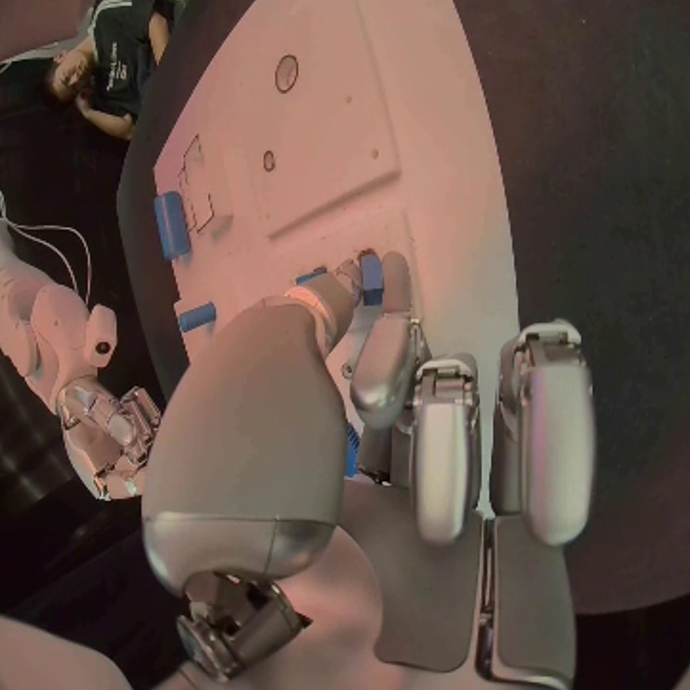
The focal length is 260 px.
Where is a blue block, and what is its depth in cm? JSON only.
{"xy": [169, 207], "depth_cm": 24.5}
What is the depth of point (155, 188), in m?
0.317
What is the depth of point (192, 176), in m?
0.214
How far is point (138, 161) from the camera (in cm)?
34.5
